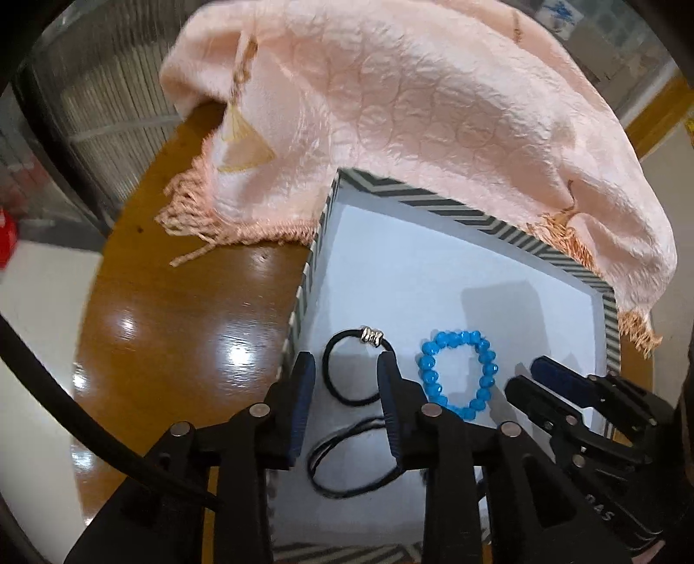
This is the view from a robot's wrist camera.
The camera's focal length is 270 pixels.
Q1. Between the surface at <254, 327> and the surface at <486, 145>, which is at greater depth?
A1. surface at <486, 145>

Q2. How far does the surface at <171, 269> sit from the surface at <486, 145>, in cm? Leave out the unit.
A2. 26.3

Q3. Could you estimate how far the surface at <438, 336> is from the camera, in cm? Leave out the unit.
A3. 16.1

